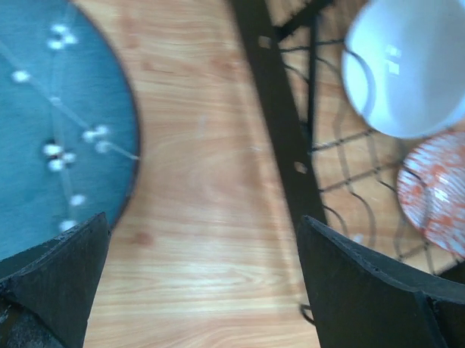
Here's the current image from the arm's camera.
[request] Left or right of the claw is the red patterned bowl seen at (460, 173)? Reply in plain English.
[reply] With the gripper as reference, the red patterned bowl seen at (460, 173) sits to the right.
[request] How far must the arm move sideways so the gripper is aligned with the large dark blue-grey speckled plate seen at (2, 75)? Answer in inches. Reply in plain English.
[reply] The TCP must translate sideways to align with the large dark blue-grey speckled plate seen at (2, 75), by 4.9in to the left.
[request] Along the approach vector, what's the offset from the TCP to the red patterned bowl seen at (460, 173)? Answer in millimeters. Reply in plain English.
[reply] Moving straight along its axis, the tool tip reaches the level of the red patterned bowl seen at (460, 173) after 132mm.
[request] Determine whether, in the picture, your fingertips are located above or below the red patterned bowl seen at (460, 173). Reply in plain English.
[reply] In the picture, the fingertips are below the red patterned bowl seen at (460, 173).
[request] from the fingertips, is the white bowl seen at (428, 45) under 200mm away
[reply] no
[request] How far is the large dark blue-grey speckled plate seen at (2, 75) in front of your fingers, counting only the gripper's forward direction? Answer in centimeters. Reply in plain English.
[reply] Only counting the approach direction, the large dark blue-grey speckled plate seen at (2, 75) is forward of the fingertip plane by 9.7cm.
